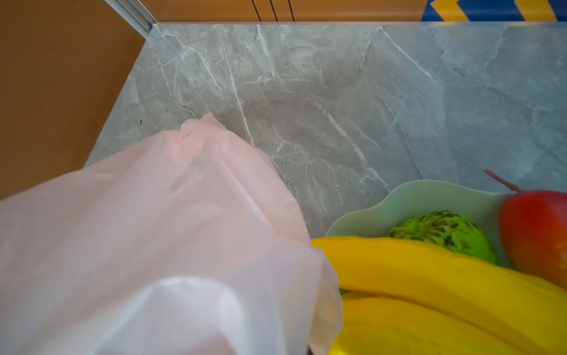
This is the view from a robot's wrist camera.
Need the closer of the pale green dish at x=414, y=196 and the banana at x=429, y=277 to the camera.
the banana

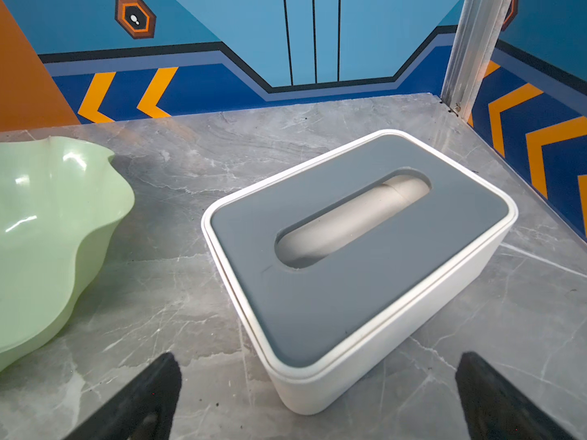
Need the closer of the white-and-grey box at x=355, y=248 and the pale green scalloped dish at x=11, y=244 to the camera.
the white-and-grey box

